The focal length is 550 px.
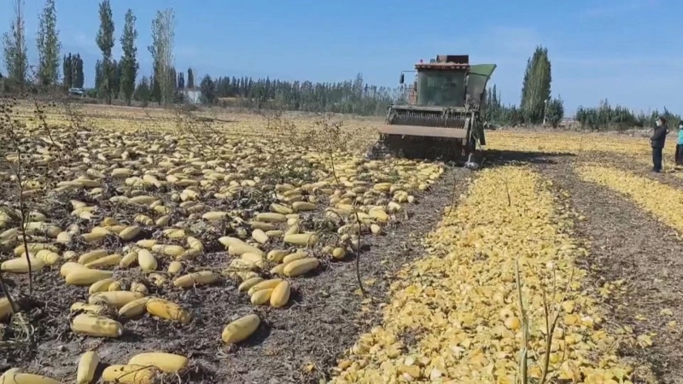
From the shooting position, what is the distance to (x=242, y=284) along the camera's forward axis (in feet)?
14.7

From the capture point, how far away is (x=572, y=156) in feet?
60.5

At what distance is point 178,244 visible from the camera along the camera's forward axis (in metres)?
5.52

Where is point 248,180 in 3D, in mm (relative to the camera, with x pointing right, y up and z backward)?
(-1512, 186, -8844)

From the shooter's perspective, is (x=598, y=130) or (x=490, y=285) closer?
(x=490, y=285)

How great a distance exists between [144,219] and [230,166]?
4.22 meters

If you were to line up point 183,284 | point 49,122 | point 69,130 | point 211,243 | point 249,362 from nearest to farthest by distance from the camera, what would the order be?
1. point 249,362
2. point 183,284
3. point 211,243
4. point 69,130
5. point 49,122

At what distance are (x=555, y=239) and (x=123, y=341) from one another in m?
4.74

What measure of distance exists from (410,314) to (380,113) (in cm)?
4891

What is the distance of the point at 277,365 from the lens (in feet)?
11.4

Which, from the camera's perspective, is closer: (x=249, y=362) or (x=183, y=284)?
(x=249, y=362)

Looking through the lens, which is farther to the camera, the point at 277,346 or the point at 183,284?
the point at 183,284

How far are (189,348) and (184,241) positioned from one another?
86.2 inches

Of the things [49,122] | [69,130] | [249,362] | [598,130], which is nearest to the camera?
[249,362]

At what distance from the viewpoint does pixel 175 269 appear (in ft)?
15.4

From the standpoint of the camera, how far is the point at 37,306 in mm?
3928

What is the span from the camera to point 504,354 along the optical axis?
3.42 metres

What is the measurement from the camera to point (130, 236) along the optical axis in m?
5.64

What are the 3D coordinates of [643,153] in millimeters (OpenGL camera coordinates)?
(11634, 1497, -21078)

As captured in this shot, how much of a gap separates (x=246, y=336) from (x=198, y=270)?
3.88ft

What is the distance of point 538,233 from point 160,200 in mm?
4802

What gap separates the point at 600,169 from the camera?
14422 millimetres

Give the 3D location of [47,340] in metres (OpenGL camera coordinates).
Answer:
(-1.93, -0.98, -3.58)
